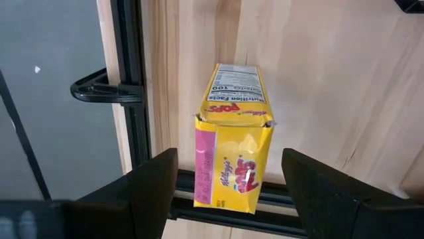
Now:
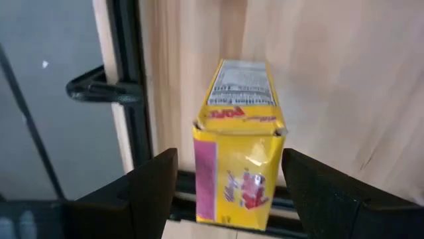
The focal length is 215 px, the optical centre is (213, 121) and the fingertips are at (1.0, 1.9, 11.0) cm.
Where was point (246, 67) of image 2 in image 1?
[240, 70]
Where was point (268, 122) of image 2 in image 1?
[260, 116]
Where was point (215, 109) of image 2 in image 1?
[214, 105]
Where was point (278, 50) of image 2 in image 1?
[268, 56]
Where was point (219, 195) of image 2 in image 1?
[215, 180]
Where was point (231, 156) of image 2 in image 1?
[228, 144]
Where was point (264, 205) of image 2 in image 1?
[254, 189]
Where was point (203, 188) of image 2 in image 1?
[201, 174]
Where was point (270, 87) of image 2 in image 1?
[261, 88]
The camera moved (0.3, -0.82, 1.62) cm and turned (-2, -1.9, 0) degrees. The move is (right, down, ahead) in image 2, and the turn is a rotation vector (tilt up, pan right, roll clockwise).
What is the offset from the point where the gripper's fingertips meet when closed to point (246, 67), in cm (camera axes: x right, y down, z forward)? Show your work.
In image 1: (240, 70)
Lens distortion: small
Corrected for the turn = (240, 70) rotated by (2, 1.9, 0) degrees = (248, 62)
Disparity in y = 62 - 67 = -5 px, too small to triangulate
Estimated depth: about 17.2 cm
Right of the camera = (x - centre x) * depth / focal length = (246 - 213) * 17.2 / 215 = 2.6 cm
Down from the camera = (y - centre y) * depth / focal length = (67 - 121) * 17.2 / 215 = -4.3 cm
Offset = (right, down, depth) - fingertips = (2.6, -4.3, 17.2) - (1.0, 1.9, 11.0) = (1.6, -6.2, 6.2) cm
Is that point where the fingertips would close? no
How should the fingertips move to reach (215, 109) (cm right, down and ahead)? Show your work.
In image 1: (214, 105)
Lens distortion: small
Corrected for the turn = (214, 105) rotated by (2, 1.9, 0) degrees = (221, 97)
Disparity in y = 97 - 109 = -12 px
Pixels from centre = 97 - 121 = -24 px
Depth = (focal length * move down - pixels from centre * move ahead) / disparity = (215 * (-0.82) - (-24) * 1.62) / (-12) = (-176.3 - (-38.88)) / (-12) = -137.42 / (-12) = 11.5 cm
Right of the camera = (x - centre x) * depth / focal length = (215 - 213) * 11.5 / 215 = 0.1 cm
Down from the camera = (y - centre y) * depth / focal length = (109 - 121) * 11.5 / 215 = -0.6 cm
Offset = (right, down, depth) - fingertips = (0.1, -0.6, 11.5) - (1.0, 1.9, 11.0) = (-0.9, -2.5, 0.5) cm
Is that point where the fingertips would close? no
